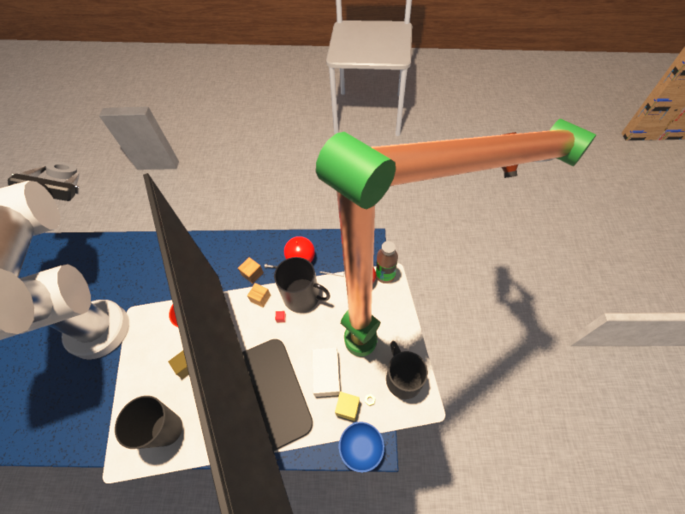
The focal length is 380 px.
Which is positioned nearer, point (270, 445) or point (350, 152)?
point (350, 152)

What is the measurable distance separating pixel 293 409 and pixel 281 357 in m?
0.113

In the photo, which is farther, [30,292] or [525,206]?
[525,206]

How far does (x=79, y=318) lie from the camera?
0.789 metres

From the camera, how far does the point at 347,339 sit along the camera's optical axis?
83.2 cm

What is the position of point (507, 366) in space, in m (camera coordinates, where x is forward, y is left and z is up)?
(1.570, -0.684, -0.453)

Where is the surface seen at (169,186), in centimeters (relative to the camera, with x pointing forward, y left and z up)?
(217.6, 99.3, 40.6)

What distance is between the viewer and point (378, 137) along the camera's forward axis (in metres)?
2.311

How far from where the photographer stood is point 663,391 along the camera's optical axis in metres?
1.492

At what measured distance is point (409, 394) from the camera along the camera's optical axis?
754 mm

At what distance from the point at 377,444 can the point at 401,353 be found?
0.182 m

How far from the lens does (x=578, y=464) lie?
1377mm

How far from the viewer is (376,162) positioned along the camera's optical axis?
1.180 ft

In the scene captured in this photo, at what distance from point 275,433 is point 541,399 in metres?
1.198

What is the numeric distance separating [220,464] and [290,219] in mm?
1690

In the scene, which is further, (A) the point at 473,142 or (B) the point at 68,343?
(B) the point at 68,343

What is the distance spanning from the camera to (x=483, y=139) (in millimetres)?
489
